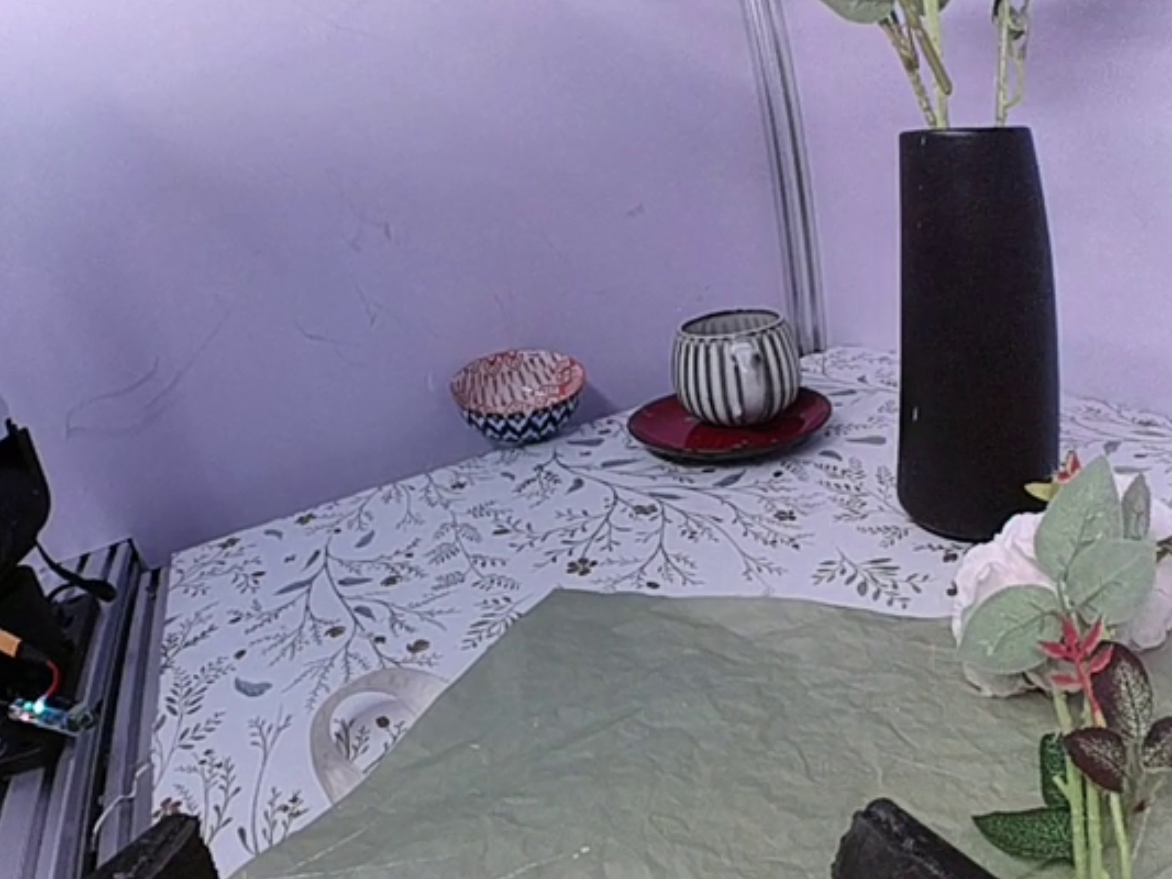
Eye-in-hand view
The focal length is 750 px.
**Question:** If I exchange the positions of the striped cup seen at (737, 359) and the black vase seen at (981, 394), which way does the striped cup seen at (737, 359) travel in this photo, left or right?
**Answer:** right

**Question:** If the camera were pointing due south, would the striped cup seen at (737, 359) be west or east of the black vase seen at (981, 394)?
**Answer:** east

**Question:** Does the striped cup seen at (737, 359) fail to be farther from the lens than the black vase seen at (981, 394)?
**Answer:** no

